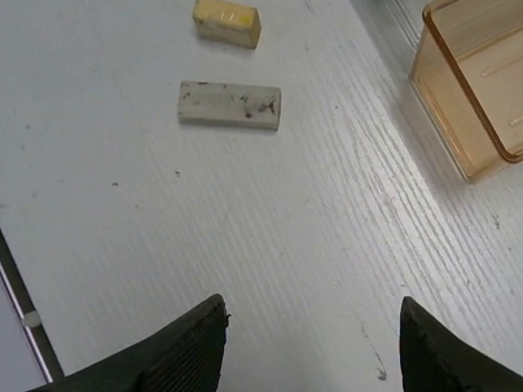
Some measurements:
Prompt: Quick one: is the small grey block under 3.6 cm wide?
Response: Yes

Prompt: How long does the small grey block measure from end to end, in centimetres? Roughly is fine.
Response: About 5 cm

